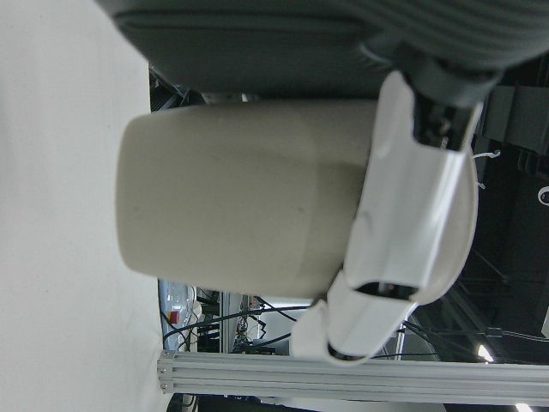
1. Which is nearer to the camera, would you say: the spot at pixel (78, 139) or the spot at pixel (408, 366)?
the spot at pixel (78, 139)
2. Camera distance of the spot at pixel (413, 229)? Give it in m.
0.079 metres
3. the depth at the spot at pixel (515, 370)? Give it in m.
0.662 metres
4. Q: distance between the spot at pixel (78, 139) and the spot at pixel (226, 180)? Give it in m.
0.314 metres
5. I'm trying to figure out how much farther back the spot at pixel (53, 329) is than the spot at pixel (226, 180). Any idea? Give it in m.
0.233 metres
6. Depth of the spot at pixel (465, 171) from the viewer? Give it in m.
0.098 metres
